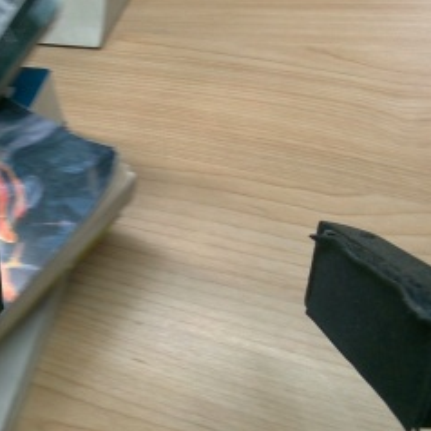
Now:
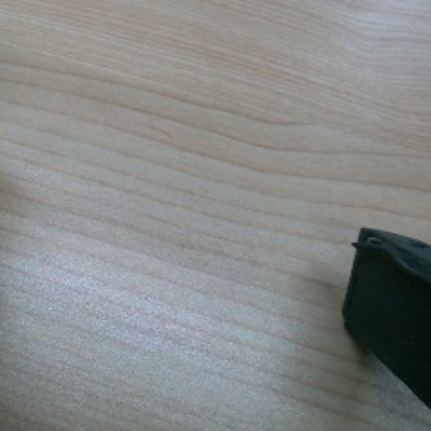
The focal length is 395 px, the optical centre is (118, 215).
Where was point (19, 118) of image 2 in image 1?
[160, 206]
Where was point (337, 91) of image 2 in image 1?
[387, 166]
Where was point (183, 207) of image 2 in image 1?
[281, 261]
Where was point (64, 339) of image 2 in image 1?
[215, 351]
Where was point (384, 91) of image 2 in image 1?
[424, 162]
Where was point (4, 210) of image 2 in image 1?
[162, 270]
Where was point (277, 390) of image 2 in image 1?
[360, 380]
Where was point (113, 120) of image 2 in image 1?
[224, 203]
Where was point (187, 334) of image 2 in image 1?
[294, 345]
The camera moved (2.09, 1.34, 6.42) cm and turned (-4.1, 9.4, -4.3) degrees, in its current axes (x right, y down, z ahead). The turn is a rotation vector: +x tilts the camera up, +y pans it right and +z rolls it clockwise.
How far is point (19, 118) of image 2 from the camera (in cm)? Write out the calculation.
In image 1: (160, 206)
Lens distortion: small
Without the rotation = (160, 206) rotated by (4.1, -9.4, 4.3) degrees = (97, 178)
Parallax in x = 97 - 19 = 78 px
Pixels from centre = 97 - 118 = -21 px
Depth = (focal length * move right - pixels from centre * move ahead) / parallax = (395 * 2.09 - (-21) * 6.42) / 78 = (825.55 - (-134.82)) / 78 = 960.37 / 78 = 12.3 cm
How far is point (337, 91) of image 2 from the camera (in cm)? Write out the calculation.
In image 1: (387, 166)
Lens distortion: small
Without the rotation = (387, 166) rotated by (4.1, -9.4, 4.3) degrees = (306, 159)
Parallax in y = 159 - 91 = 68 px
Pixels from centre = 159 - 215 = -56 px
Depth = (focal length * move down - pixels from centre * move ahead) / parallax = (395 * 1.34 - (-56) * 6.42) / 68 = (529.3 - (-359.52)) / 68 = 888.82 / 68 = 13.1 cm
